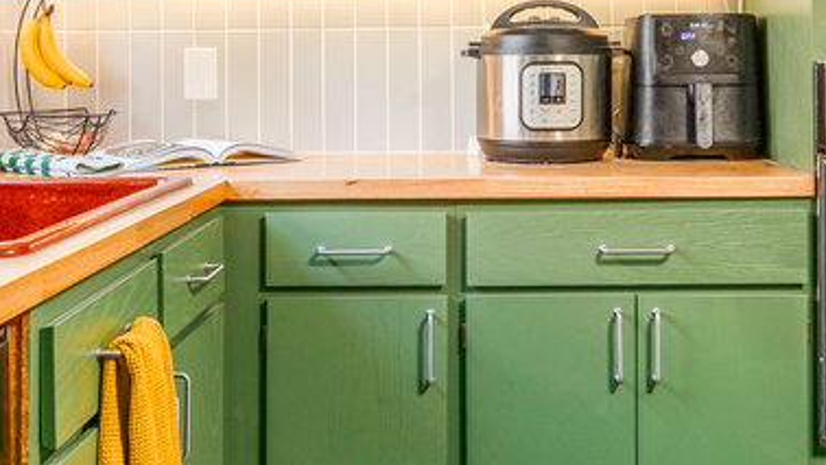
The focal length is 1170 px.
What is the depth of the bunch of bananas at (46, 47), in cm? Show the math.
Endpoints: (41, 4), (86, 88)
True size ≈ 21.0 cm
Size in pixels = sqrt((86 - 41)^2 + (88 - 4)^2) = 95 px
Depth = focal length * true size / size in pixels = 1170 * 21.0 / 95 = 258.6 cm
